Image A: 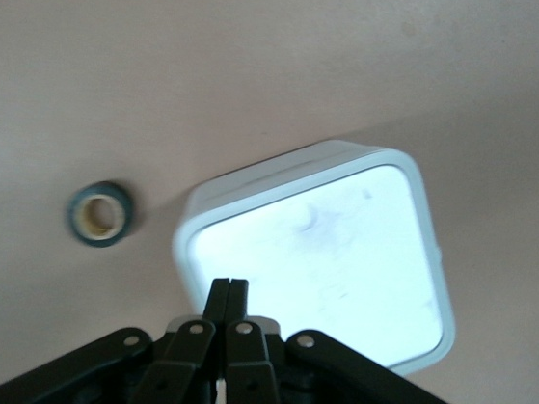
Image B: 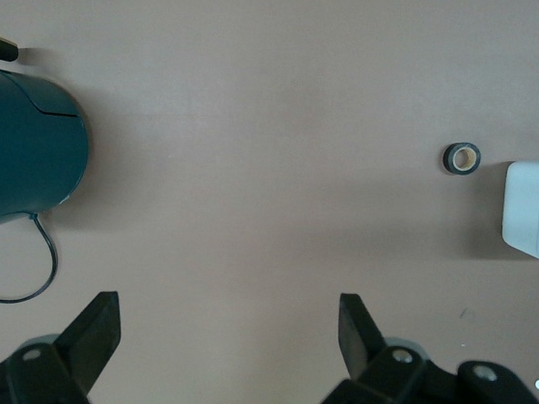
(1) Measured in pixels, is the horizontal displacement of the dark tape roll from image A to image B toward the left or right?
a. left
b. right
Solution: b
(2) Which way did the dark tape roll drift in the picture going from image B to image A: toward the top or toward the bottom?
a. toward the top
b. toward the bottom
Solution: b
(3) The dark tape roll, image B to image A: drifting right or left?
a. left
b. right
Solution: a
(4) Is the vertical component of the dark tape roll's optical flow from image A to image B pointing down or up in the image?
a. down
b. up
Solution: b
